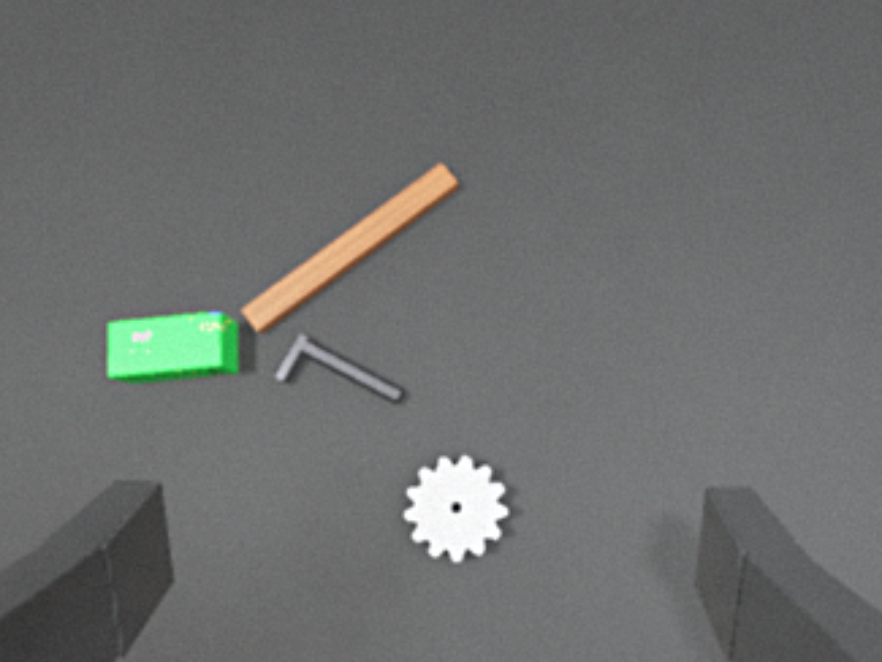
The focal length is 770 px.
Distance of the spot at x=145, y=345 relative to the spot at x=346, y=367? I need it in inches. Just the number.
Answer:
4
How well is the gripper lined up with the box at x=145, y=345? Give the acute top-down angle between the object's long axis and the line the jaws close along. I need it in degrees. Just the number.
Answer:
6
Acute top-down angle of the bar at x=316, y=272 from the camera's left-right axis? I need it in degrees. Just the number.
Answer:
37
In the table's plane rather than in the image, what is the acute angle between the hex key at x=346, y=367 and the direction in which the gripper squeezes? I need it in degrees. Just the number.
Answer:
27
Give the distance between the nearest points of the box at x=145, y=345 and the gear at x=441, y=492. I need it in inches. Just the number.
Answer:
4
